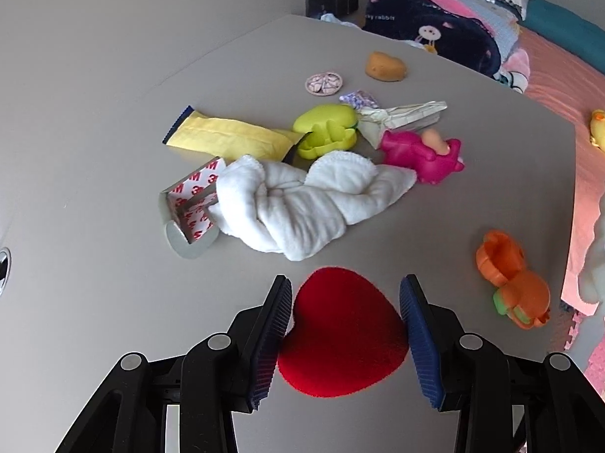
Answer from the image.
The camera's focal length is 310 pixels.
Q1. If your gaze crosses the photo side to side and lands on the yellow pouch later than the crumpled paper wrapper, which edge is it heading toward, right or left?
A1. left

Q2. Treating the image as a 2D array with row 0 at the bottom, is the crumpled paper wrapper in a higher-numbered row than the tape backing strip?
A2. yes

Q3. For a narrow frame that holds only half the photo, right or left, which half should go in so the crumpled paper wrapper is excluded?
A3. left

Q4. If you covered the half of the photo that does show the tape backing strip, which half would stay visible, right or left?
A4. right

